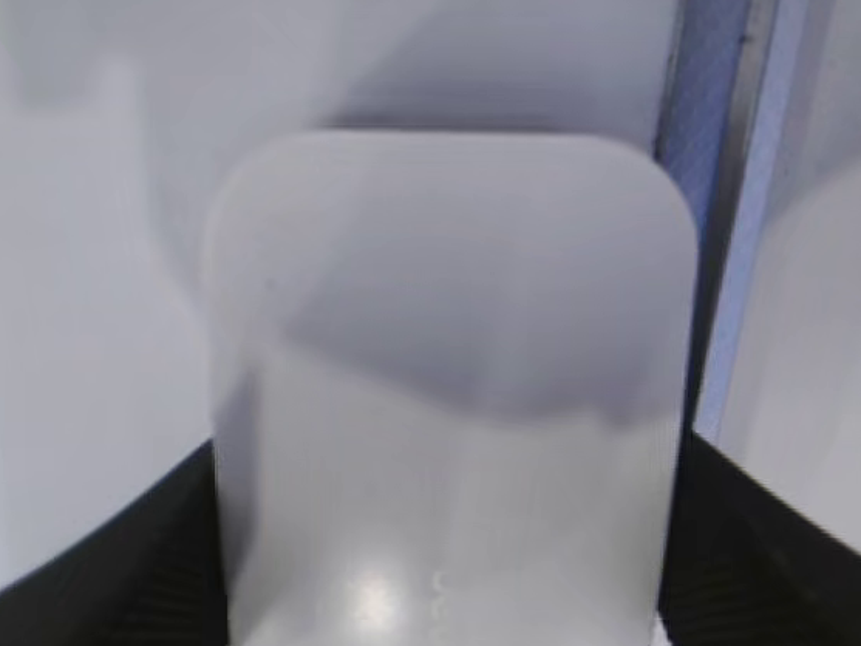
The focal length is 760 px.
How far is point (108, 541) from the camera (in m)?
0.085
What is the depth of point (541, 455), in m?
0.098
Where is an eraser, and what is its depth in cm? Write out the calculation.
Position in the image: (450, 411)
Edge pixels: (217, 425), (679, 425)
Span in pixels = 679 - 217 = 462 px
True span ≈ 5.9 cm
Depth = focal length * true span / span in pixels = 760 * 5.9 / 462 = 9.7 cm
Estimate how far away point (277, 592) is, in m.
0.101
